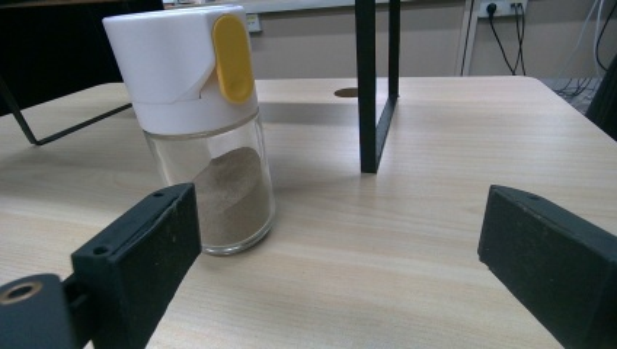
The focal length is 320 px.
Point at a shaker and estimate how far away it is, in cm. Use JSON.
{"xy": [181, 48], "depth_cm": 15.3}
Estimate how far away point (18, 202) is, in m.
0.302
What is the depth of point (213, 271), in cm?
20.5
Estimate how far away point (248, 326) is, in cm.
16.9
